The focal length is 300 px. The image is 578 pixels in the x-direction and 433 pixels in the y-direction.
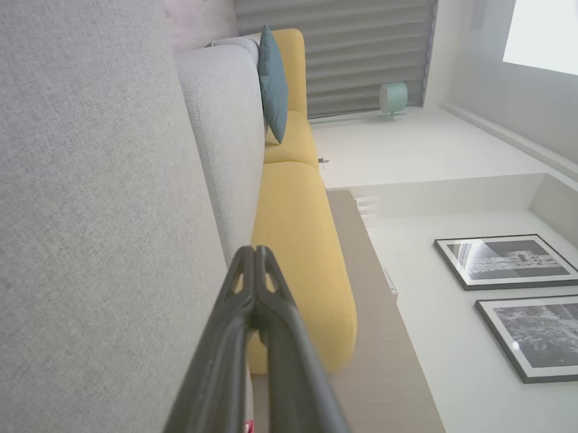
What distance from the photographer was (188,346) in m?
0.296

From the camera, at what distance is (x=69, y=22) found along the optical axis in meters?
0.165

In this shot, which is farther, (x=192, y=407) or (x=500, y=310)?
(x=500, y=310)

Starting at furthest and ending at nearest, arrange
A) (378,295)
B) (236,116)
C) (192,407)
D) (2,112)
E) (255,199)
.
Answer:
(378,295), (255,199), (236,116), (2,112), (192,407)

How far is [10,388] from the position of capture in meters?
0.113

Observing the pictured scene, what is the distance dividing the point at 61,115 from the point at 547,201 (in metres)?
2.622

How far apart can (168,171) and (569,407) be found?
1.584 m

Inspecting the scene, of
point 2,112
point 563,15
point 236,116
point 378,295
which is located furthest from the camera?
point 563,15

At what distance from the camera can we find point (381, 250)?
1938 mm

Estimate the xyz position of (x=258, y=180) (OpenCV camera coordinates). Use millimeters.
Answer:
(-125, -146, 1203)

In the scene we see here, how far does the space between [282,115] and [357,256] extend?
0.963m

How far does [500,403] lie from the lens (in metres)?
1.116

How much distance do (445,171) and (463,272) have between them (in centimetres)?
82.0

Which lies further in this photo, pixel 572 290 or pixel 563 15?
pixel 563 15

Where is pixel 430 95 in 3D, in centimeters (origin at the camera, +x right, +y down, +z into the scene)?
(166.0, -143.0, 371.4)

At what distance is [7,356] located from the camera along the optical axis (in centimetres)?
11.3

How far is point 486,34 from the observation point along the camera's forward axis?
9.836ft

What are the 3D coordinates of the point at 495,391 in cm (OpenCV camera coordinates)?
(78.8, 67.2, 115.7)

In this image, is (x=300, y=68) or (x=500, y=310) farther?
(x=300, y=68)

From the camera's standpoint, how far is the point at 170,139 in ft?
0.992

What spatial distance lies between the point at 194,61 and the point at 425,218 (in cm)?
196.4

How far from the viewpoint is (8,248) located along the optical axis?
0.384ft

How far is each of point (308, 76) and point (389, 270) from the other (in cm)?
268.9
